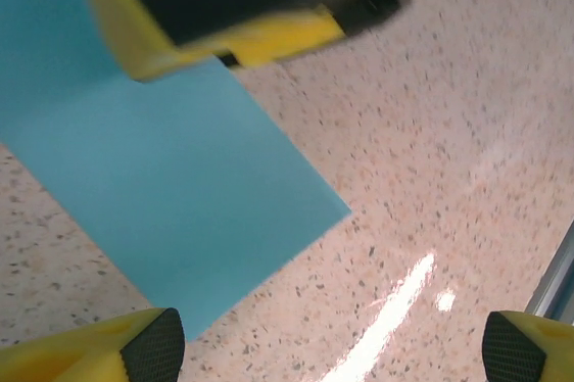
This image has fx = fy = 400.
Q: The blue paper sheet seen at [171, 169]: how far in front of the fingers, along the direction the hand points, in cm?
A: 10.3 cm
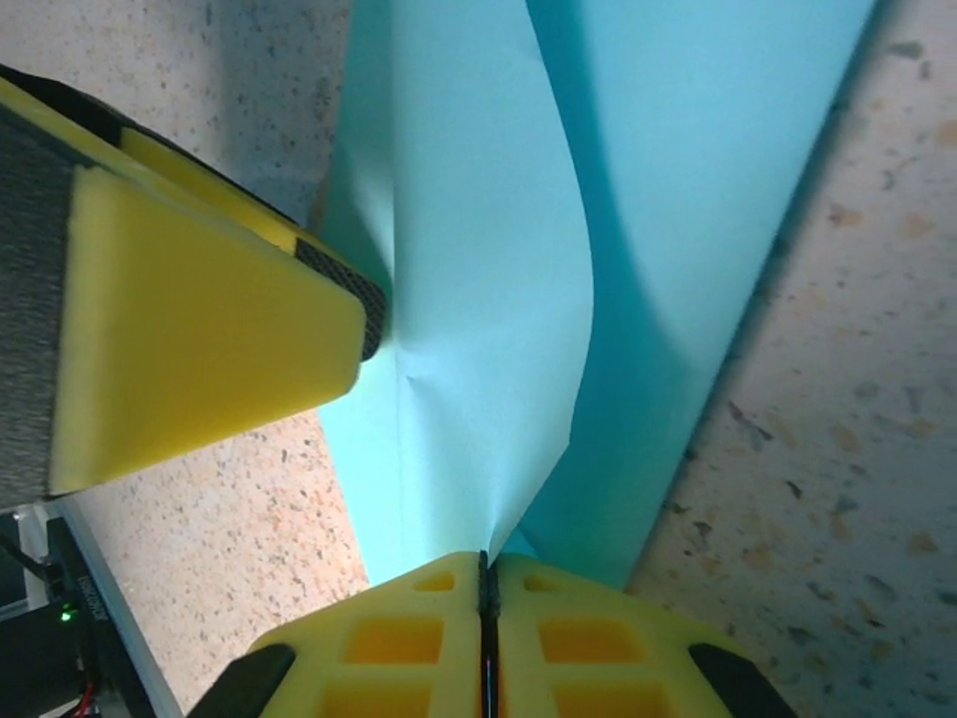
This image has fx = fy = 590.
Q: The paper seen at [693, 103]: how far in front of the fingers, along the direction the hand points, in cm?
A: 1.0 cm
